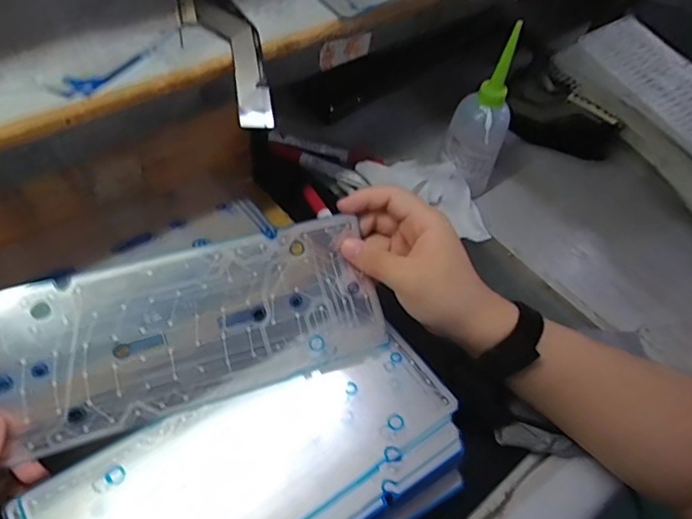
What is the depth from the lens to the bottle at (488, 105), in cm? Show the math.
Edge pixels: (521, 19), (462, 177)
True size across the view ~ 17.6 cm
Size in pixels = sqrt((521 - 462)**2 + (177 - 19)**2) = 169 px
Focal length ~ 470 px
Depth = focal length * true size / size in pixels = 470 * 17.6 / 169 = 48.9 cm
